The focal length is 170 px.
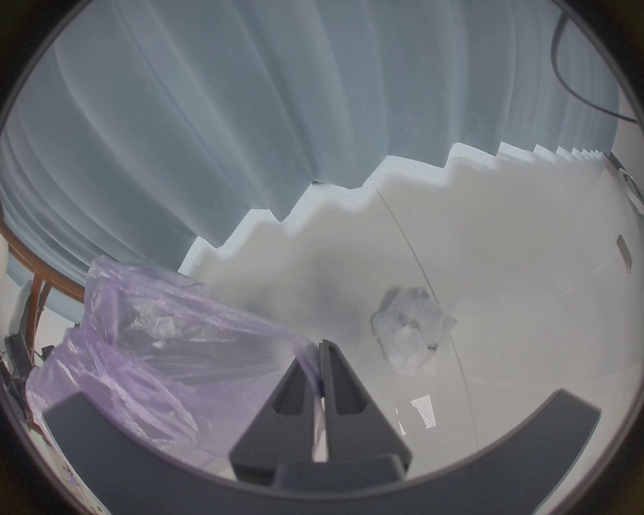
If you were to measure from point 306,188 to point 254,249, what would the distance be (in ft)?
0.609

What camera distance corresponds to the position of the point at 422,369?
6.70 inches

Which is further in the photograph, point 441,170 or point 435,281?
point 441,170

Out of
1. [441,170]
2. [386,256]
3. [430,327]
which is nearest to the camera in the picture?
[430,327]

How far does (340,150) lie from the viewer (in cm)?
29.0

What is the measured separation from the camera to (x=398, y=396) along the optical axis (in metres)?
0.169

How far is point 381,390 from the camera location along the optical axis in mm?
182

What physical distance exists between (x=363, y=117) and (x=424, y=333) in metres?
0.334

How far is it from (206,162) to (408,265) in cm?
44.7

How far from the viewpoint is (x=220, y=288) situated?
35.5 centimetres

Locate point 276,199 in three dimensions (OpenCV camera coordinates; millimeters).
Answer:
(-90, -118, 334)

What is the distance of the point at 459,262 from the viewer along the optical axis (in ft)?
0.780

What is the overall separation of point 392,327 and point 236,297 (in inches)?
11.54

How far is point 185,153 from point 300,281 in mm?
347

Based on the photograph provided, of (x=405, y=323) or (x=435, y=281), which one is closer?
(x=405, y=323)

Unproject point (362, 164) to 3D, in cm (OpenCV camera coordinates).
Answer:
(8.1, -18.3, 31.0)

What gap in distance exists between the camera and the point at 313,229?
0.362 meters

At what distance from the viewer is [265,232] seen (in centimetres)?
39.4

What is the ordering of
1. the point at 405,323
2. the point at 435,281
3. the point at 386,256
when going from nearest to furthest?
the point at 405,323 < the point at 435,281 < the point at 386,256

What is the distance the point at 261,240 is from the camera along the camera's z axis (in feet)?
1.260

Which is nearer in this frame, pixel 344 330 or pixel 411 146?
pixel 344 330

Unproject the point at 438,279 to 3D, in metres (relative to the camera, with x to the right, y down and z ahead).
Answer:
(0.184, 0.033, 0.238)

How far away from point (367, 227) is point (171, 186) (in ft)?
1.319
